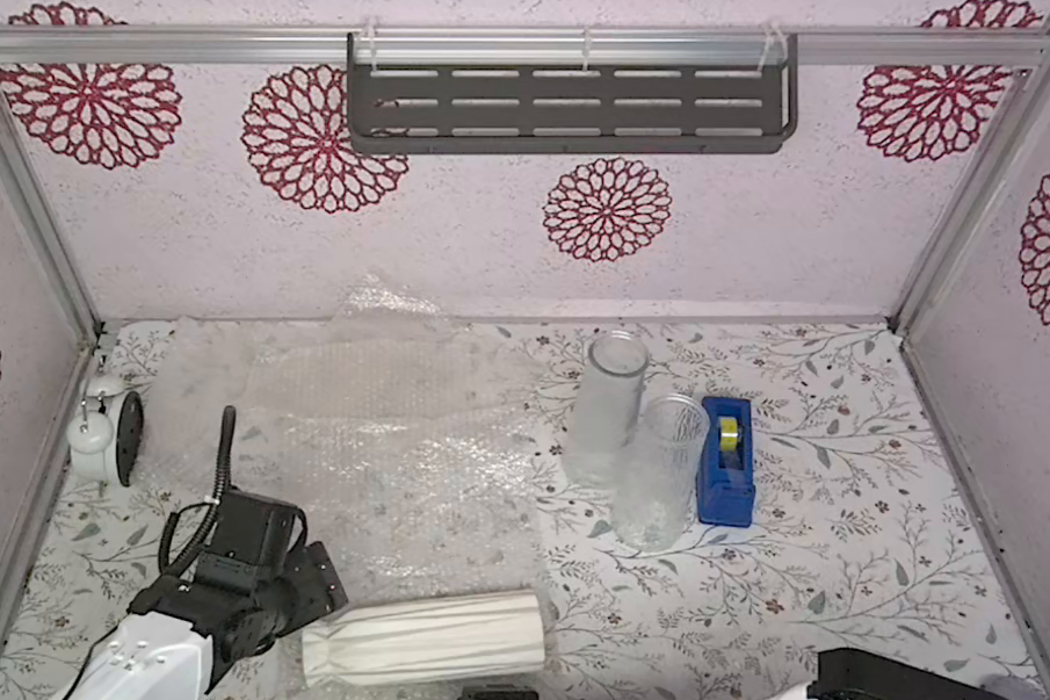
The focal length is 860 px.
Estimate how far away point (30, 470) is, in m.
1.136
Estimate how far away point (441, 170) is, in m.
1.098
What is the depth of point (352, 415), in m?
1.094
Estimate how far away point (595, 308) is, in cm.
127.3
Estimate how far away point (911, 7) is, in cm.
93.4
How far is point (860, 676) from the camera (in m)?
0.485
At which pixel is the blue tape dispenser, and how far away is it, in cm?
(725, 490), 98.1 cm
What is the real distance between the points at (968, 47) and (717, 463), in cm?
53.4
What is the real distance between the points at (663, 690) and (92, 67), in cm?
93.1
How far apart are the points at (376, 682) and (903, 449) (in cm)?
72.6
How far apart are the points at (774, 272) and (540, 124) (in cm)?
46.6
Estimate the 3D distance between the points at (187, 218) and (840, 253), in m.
0.893
